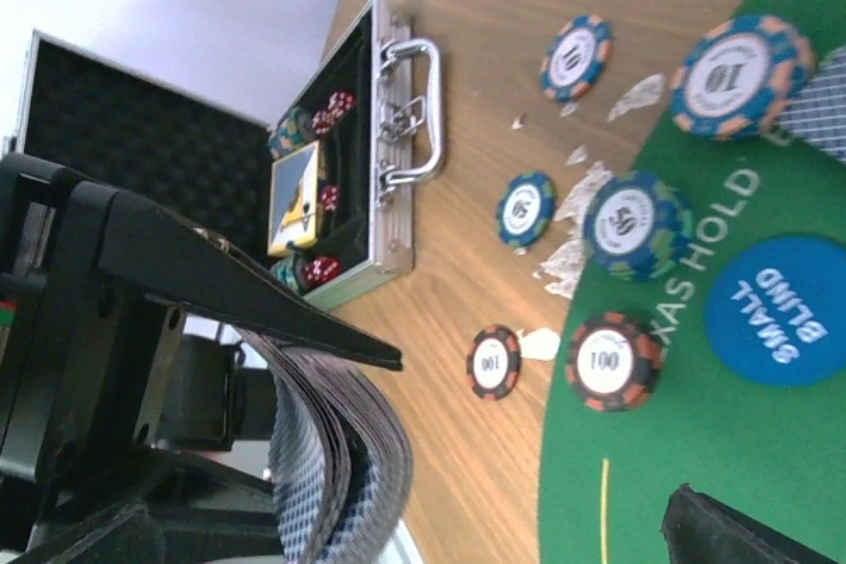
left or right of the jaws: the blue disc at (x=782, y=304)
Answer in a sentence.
Relative to the gripper, the blue disc at (x=782, y=304) is on the right.

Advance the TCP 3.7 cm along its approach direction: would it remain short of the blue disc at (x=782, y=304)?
Yes

